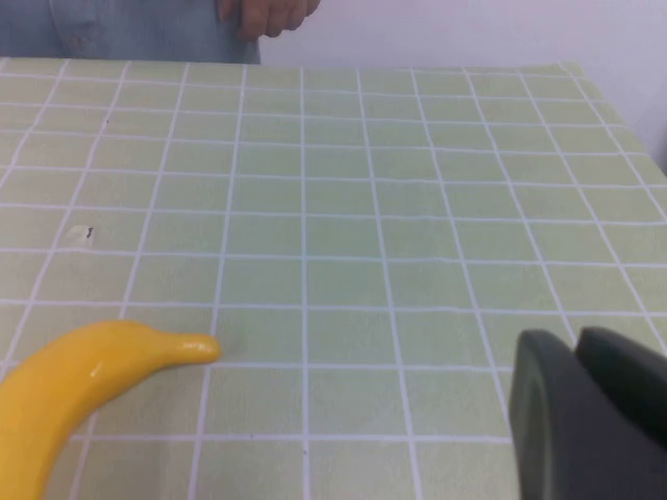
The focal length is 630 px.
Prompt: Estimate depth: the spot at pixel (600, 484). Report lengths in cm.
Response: 7 centimetres or so.

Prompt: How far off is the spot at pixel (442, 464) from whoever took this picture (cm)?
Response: The depth is 32 centimetres.

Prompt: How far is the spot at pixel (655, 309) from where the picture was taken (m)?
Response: Its depth is about 0.43 metres.

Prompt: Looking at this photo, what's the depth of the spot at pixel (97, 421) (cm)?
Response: That's 33 centimetres.

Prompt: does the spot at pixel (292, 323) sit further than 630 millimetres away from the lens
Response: no

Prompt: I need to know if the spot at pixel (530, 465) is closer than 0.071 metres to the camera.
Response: no

